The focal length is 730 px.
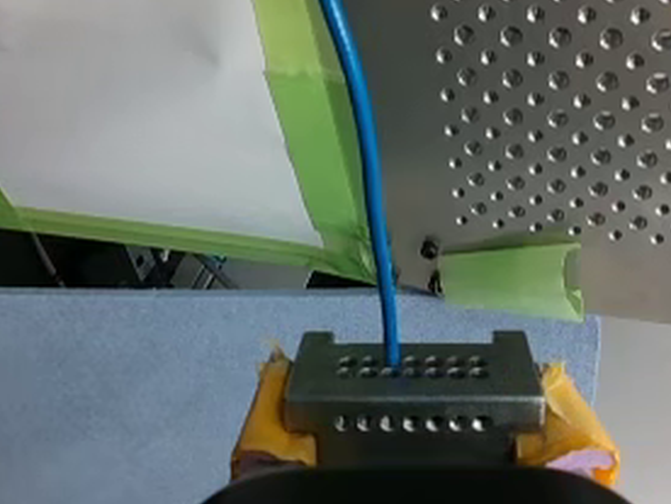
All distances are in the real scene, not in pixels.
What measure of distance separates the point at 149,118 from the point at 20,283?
50.8 centimetres

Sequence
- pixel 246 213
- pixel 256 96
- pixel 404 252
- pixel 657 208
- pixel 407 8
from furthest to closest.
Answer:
pixel 246 213 > pixel 404 252 > pixel 256 96 > pixel 657 208 > pixel 407 8

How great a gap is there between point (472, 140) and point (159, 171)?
20.4 centimetres

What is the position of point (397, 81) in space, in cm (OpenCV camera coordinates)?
(2.9, -7.9, 34.3)

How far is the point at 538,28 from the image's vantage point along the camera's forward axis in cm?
29.8

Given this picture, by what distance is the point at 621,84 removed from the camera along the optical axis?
303 millimetres

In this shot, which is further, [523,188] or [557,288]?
[557,288]

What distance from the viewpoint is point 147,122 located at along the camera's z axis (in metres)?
0.430

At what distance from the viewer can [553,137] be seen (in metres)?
0.335

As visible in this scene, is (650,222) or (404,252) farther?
(404,252)

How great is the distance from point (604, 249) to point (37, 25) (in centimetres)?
32.6

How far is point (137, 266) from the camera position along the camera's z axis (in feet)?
3.226

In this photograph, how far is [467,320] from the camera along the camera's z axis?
18.04 inches

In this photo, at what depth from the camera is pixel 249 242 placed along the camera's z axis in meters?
0.486

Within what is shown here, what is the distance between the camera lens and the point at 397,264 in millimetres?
442

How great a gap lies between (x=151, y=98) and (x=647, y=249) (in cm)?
27.6

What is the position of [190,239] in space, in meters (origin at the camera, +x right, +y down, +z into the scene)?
(-0.097, -0.008, 0.507)
